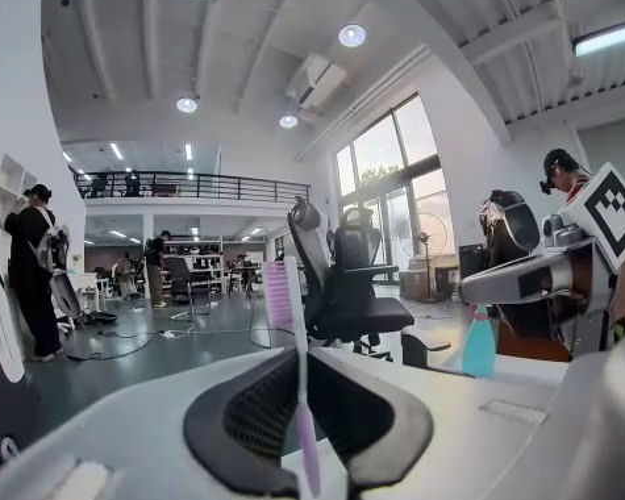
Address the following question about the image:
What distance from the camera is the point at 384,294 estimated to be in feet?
13.482

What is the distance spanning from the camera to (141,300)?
3.810 metres

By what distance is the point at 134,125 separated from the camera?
394.6 centimetres

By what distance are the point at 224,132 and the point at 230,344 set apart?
20.342 feet

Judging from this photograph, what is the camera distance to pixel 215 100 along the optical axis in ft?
15.547

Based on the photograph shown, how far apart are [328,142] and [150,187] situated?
18.312ft

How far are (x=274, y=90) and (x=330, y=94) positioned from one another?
1.603 metres

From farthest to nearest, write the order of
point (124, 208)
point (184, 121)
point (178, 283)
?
point (184, 121) → point (124, 208) → point (178, 283)

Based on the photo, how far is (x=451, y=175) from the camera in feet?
10.065

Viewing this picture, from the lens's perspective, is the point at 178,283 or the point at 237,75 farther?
the point at 237,75

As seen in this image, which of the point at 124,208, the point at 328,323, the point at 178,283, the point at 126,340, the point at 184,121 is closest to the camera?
the point at 328,323

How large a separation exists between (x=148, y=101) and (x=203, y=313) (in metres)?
6.217

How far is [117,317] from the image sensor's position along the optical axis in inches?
89.55

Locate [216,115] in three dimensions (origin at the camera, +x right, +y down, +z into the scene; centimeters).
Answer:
(-290.2, -422.1, 507.6)

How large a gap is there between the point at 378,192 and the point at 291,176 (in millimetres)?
3056

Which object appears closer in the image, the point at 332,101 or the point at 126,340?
the point at 126,340

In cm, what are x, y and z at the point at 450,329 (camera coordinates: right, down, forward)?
(150.5, 84.9, 185.5)

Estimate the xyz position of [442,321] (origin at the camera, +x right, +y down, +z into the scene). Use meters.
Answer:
(1.589, 0.858, 2.128)

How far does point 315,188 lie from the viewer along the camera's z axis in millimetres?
6523

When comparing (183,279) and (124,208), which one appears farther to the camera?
(124,208)

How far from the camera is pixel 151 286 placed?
3262 millimetres

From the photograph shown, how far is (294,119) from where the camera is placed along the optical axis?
498.2cm

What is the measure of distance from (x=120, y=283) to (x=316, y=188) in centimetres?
658.5
